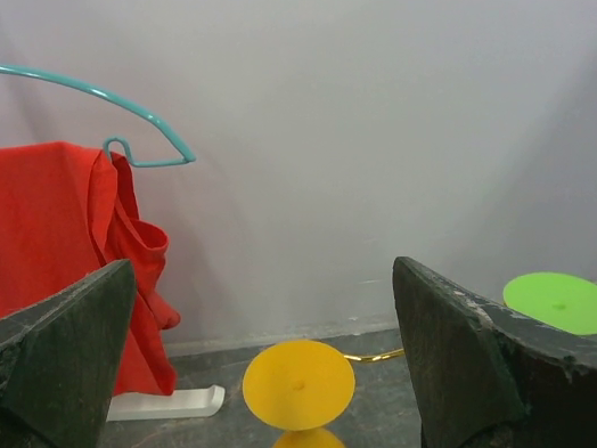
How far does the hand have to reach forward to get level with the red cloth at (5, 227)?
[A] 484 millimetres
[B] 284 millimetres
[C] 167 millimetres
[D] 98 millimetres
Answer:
C
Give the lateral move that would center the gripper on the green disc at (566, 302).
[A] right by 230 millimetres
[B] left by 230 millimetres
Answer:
A
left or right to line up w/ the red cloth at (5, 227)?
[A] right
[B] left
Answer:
B
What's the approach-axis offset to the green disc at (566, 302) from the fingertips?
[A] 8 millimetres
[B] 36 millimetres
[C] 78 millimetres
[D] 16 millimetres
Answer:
C
